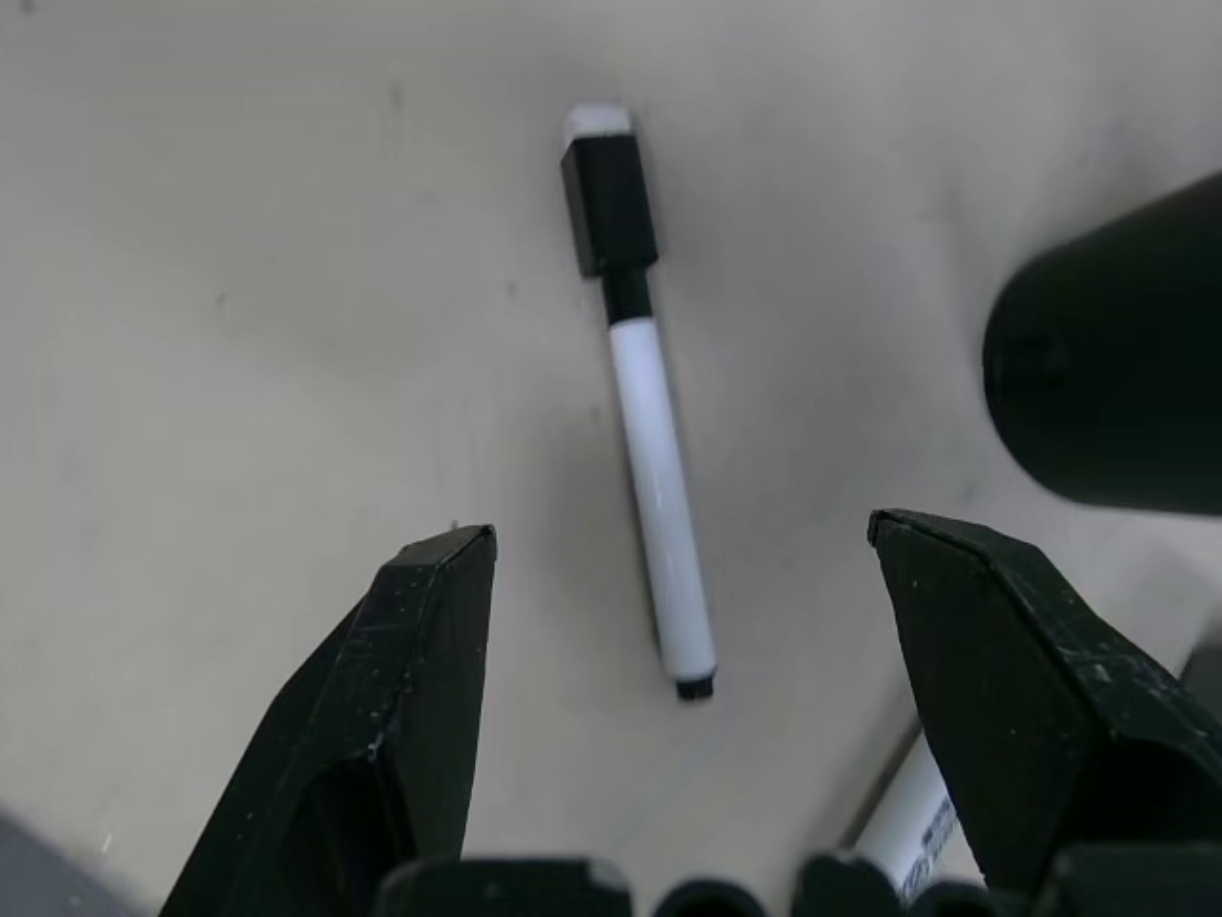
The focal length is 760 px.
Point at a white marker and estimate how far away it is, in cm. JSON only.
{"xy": [604, 180], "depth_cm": 15.7}
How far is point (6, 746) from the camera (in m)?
0.132
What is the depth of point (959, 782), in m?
0.081
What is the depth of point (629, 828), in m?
0.163
